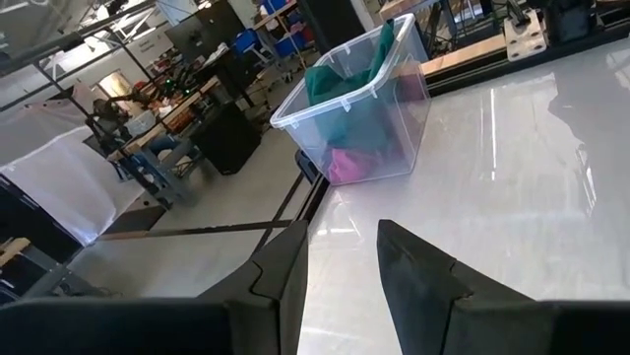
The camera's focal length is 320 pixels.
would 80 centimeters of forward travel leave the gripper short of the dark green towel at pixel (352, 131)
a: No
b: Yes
a: No
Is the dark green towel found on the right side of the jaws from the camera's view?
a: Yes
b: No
a: Yes
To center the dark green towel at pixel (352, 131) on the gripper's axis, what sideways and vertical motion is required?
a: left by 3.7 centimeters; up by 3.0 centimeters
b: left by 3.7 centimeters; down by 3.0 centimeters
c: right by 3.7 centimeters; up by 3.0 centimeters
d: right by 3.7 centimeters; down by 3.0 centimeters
d: right by 3.7 centimeters; down by 3.0 centimeters
